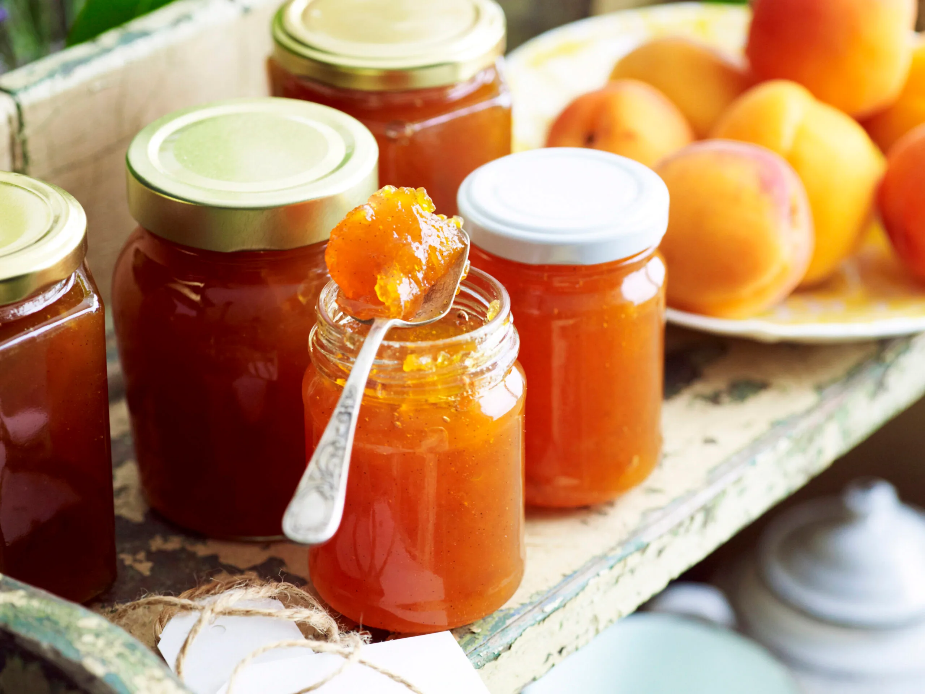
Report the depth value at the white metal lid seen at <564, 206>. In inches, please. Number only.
18.7
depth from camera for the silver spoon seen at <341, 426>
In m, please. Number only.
0.392
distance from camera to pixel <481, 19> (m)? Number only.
0.537
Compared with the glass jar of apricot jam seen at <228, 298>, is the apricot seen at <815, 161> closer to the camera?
no
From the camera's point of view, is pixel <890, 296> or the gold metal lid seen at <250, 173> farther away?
pixel <890, 296>
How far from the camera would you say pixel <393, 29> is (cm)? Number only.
52.8
